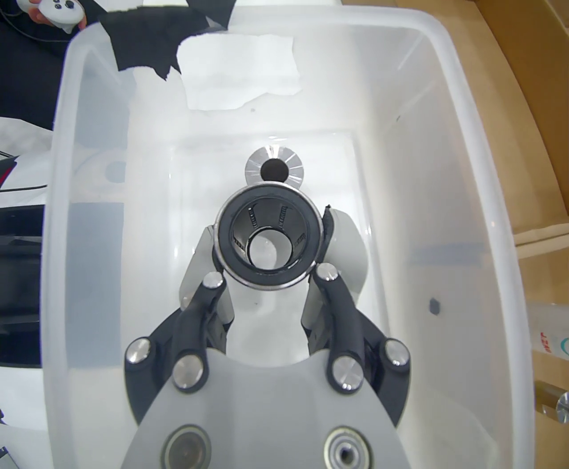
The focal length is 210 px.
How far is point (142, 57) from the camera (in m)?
0.111
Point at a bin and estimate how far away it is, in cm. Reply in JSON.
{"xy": [467, 178], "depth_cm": 9.4}
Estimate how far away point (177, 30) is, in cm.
10.2
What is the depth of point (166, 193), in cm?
18.1
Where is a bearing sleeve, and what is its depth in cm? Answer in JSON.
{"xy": [311, 230], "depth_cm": 10.4}
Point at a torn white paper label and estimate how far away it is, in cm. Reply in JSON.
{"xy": [240, 71], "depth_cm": 12.8}
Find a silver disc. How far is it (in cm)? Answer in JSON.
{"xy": [274, 169], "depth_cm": 13.6}
